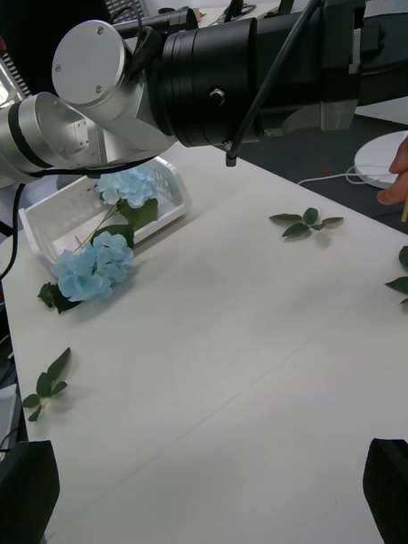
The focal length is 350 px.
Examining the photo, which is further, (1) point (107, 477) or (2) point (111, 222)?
(2) point (111, 222)

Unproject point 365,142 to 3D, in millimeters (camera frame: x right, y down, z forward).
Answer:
(1015, -810, 2194)

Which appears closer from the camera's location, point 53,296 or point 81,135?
point 81,135

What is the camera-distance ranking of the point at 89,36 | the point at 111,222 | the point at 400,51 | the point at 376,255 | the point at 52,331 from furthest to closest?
1. the point at 111,222
2. the point at 52,331
3. the point at 376,255
4. the point at 89,36
5. the point at 400,51

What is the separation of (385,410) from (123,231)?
576mm

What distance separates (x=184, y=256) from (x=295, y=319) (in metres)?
0.29

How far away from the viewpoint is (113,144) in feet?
1.03

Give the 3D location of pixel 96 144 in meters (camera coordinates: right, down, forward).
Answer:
(-0.099, -0.117, 0.322)

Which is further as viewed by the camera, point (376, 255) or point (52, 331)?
point (52, 331)

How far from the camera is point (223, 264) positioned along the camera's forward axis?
70.9cm

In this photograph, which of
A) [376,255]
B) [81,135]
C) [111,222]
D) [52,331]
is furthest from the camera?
[111,222]

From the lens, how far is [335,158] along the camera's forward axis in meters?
2.18

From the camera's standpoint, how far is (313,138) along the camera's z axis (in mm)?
2430

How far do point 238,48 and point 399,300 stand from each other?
45.2 cm

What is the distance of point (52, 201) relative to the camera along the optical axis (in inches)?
36.14

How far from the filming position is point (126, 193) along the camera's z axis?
2.562ft

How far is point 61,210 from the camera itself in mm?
940

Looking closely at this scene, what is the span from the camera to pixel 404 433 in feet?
1.35

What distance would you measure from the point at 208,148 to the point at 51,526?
1.00 metres

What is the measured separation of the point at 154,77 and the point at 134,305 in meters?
0.50

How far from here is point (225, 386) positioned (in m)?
0.52

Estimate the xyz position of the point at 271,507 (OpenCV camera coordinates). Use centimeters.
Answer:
(7.9, 27.4, 39.8)

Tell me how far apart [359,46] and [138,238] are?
0.65 metres
